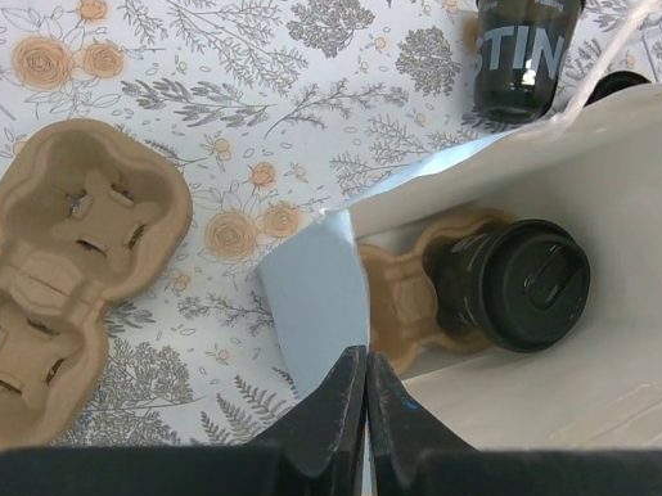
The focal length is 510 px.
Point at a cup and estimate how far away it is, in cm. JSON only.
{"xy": [525, 23], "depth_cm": 38.4}
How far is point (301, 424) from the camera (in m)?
0.09
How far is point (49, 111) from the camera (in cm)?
36.6
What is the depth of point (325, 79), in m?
0.42
